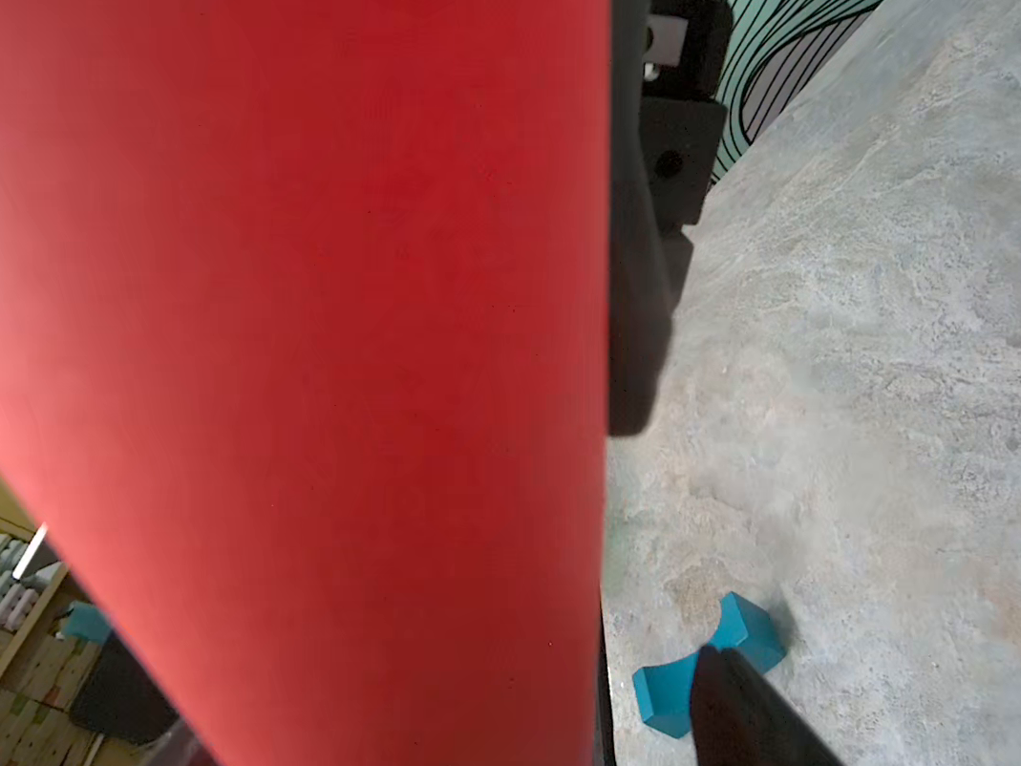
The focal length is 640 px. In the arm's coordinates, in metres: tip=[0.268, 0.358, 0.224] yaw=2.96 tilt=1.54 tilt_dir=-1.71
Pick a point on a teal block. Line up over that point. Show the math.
Teal block: at (661, 681)
Where the gripper would land: below the picture
Gap right in the picture ≈ -0.134 m
Gap up in the picture ≈ 0.150 m
Picture right, in the arm's axes = (cos(yaw), sin(yaw)) = (cos(2.96), sin(2.96)) = (-0.984, 0.181)
Picture up, in the arm's axes = (-sin(yaw), cos(yaw)) = (-0.181, -0.984)
Move = gap right × picture right + gap up × picture up = -0.134 × (-0.984, 0.181) + 0.150 × (-0.181, -0.984) = (0.105, -0.172) m
Target = tip + move = (0.268, 0.358) + (0.105, -0.172) = (0.373, 0.186) m
Distance to move = √(0.105² + (-0.172)²) = 0.202 m
Lined up to begin with (within 0.02 m)? 0.202 ≥ 0.02, so no
